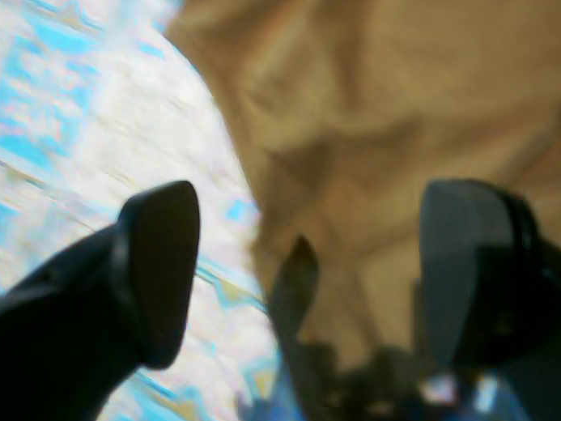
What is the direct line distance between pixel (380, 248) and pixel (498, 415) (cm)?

9.0 centimetres

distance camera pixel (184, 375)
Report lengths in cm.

24.5 centimetres

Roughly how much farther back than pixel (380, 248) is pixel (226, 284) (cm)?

3.6 centimetres

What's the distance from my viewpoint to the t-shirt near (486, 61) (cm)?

18.8 centimetres

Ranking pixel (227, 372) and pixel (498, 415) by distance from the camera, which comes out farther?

pixel (227, 372)

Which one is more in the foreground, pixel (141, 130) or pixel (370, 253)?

pixel (370, 253)

